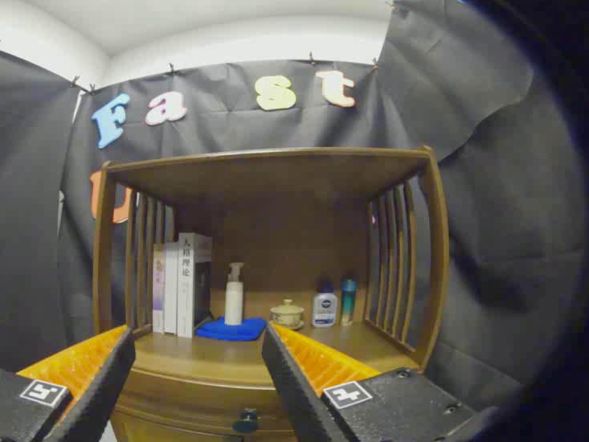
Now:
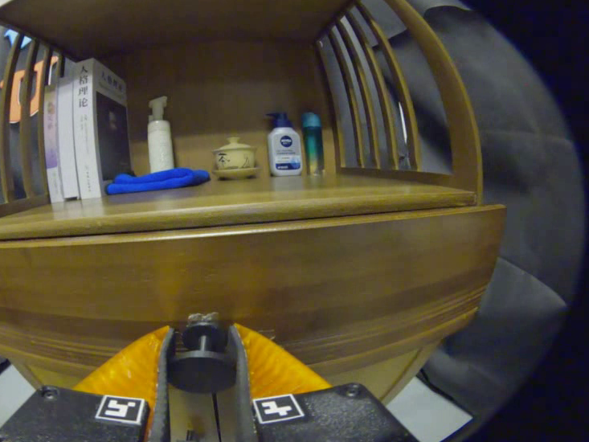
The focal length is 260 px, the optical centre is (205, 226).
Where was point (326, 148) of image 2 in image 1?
[357, 304]
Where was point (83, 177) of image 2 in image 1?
[181, 323]
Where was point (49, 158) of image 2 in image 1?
[156, 303]
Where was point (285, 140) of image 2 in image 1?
[326, 303]
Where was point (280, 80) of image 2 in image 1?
[332, 247]
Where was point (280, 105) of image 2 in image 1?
[328, 269]
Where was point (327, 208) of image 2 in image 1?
hidden
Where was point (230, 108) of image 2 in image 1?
[290, 272]
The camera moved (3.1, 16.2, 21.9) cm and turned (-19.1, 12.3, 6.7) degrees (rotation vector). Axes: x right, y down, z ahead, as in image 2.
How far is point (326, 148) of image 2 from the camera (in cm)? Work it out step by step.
In image 1: (357, 304)
Lens distortion: too large to triangulate
Estimated depth: about 46.2 cm
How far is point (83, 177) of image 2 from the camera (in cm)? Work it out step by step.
In image 1: (181, 323)
Lens distortion: too large to triangulate
Estimated depth: about 36.0 cm
